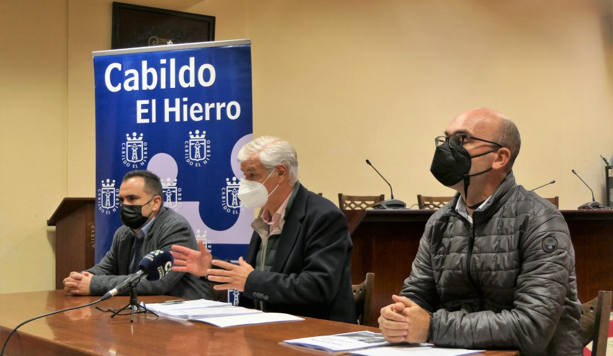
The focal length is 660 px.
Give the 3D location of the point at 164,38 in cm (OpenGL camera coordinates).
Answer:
(-140, 138, -648)

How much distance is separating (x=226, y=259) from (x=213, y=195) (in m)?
0.35

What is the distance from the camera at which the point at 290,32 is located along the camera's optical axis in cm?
708

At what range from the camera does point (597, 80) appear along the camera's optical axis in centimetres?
942

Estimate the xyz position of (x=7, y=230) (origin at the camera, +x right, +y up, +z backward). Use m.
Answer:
(-2.63, -0.46, -5.79)

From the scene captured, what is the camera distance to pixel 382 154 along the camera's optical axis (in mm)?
7410

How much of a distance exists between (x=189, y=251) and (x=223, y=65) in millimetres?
1374

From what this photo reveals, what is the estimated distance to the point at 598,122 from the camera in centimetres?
941

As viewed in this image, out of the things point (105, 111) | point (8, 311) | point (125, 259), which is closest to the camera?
point (8, 311)

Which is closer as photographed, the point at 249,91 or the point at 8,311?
the point at 8,311

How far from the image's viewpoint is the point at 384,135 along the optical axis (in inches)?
292

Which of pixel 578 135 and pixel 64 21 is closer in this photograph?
pixel 64 21

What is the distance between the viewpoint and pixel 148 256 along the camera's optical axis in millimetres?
2256

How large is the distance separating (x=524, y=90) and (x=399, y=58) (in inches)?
78.9

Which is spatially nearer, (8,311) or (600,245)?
(8,311)

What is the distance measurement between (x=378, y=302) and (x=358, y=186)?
8.28ft

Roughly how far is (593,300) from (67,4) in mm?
5523

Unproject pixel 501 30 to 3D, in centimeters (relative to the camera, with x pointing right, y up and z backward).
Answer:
(248, 187, -838)

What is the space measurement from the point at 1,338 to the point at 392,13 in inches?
249

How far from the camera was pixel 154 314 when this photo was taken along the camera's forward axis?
220 cm

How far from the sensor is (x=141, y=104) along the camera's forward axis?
3.69m

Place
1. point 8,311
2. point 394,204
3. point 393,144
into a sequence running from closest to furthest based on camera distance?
point 8,311 → point 394,204 → point 393,144

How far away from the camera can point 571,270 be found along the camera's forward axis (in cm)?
175
